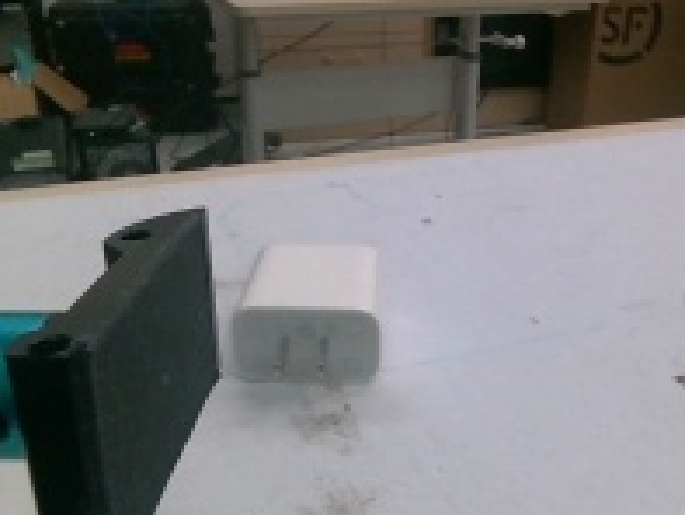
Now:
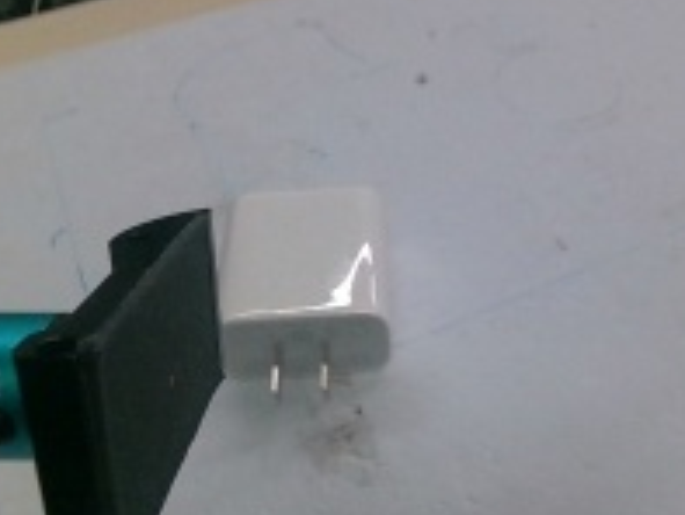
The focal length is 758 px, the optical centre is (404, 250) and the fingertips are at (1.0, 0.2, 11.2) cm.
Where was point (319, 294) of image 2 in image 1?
[323, 298]
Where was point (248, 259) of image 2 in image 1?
[265, 285]
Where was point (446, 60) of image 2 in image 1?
[449, 211]
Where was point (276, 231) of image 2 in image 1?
[290, 269]
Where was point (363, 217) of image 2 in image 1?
[365, 263]
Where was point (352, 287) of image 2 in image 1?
[353, 296]
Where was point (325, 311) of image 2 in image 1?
[327, 306]
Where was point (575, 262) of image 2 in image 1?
[546, 331]
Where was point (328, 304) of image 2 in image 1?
[330, 303]
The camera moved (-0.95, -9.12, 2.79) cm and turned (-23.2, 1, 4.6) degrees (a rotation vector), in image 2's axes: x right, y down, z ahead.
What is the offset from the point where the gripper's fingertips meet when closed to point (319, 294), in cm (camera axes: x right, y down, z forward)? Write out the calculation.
In image 1: (323, 298)
Lens distortion: small
Without the rotation = (323, 298) rotated by (23.2, -1, -4.6) degrees = (296, -12)
Disparity in y = -12 − 294 = -306 px
Pixels from centre = -12 − 250 = -262 px
Depth = (focal length × move down − pixels from centre × move ahead) ÷ disparity = (758 × (-9.12) − (-262) × 2.79) ÷ (-306) = (-6912.96 − (-730.98)) ÷ (-306) = -6181.98 ÷ (-306) = 20.2 cm
Right of the camera = (x − centre x) × depth ÷ focal length = (319 − 404) × 20.2 ÷ 758 = -2.3 cm
Down from the camera = (y − centre y) × depth ÷ focal length = (294 − 250) × 20.2 ÷ 758 = 1.2 cm
From the fingertips = (right, down, depth) − fingertips = (-2.3, 1.2, 20.2) − (1.0, 0.2, 11.2) = (-3.3, 1.0, 9.0) cm
Would closing now pinch that exact spot? no
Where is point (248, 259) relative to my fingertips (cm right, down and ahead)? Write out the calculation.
In image 1: (265, 285)
Lens distortion: small
Without the rotation = (265, 285) rotated by (23.2, -1, -4.6) degrees = (232, -21)
Disparity in y = -21 − 259 = -280 px
Pixels from centre = -21 − 250 = -271 px
Depth = (focal length × move down − pixels from centre × move ahead) ÷ disparity = (758 × (-9.12) − (-271) × 2.79) ÷ (-280) = (-6912.96 − (-756.09)) ÷ (-280) = -6156.87 ÷ (-280) = 22.0 cm
Right of the camera = (x − centre x) × depth ÷ focal length = (248 − 404) × 22.0 ÷ 758 = -4.5 cm
Down from the camera = (y − centre y) × depth ÷ focal length = (259 − 250) × 22.0 ÷ 758 = 0.3 cm
From the fingertips = (right, down, depth) − fingertips = (-4.5, 0.3, 22.0) − (1.0, 0.2, 11.2) = (-5.5, 0.1, 10.8) cm
Would closing now pinch that exact spot? no
